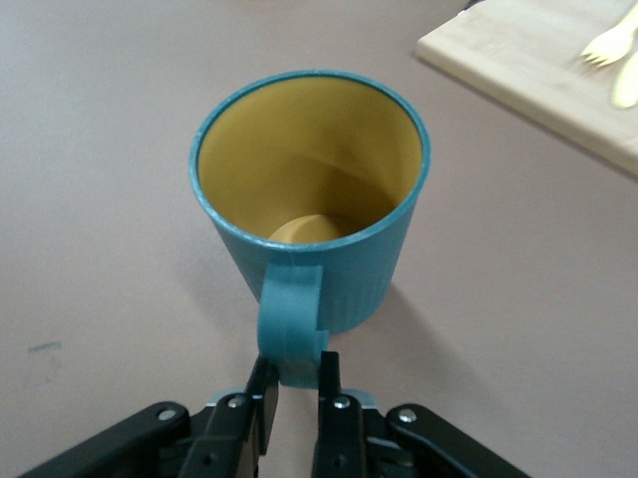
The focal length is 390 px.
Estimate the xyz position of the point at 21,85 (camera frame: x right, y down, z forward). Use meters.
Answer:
(-0.296, -0.156, 0.377)

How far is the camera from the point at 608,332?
0.208m

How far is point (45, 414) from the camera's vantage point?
0.691 feet

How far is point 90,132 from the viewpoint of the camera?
0.331 m

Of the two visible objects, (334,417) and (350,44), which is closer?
(334,417)

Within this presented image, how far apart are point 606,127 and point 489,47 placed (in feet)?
0.377

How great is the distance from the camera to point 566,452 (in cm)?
18.1

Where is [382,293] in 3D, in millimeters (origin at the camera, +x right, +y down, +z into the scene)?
(28, 23, 179)

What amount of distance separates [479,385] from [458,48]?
0.269 meters

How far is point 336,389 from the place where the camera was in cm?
13.0

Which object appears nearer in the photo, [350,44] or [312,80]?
[312,80]

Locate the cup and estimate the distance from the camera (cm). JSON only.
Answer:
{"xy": [311, 199], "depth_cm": 19.4}

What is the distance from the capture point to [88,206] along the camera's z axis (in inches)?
11.29

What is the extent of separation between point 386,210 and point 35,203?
27.5 centimetres

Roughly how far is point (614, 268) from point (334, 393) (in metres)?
0.200

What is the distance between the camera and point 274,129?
0.155 m

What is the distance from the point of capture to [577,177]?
0.864 ft

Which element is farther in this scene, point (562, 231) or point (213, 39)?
point (213, 39)
